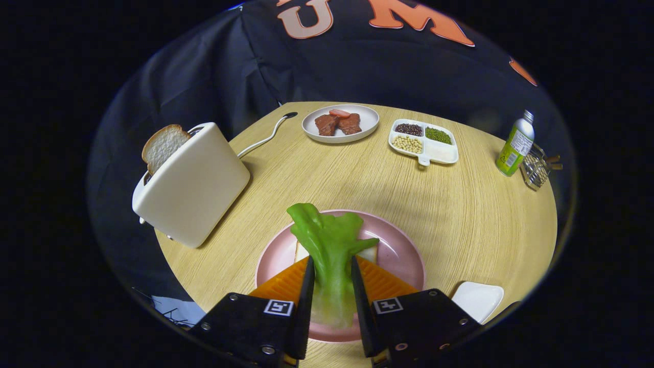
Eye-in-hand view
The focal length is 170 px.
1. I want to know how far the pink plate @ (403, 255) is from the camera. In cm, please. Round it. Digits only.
17
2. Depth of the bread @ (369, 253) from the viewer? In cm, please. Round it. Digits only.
17
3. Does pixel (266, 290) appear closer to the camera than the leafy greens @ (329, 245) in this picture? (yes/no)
yes
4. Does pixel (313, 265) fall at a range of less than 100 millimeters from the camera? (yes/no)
no
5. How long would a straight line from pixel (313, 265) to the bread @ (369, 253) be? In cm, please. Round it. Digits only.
7
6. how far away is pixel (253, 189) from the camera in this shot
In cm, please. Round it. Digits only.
31
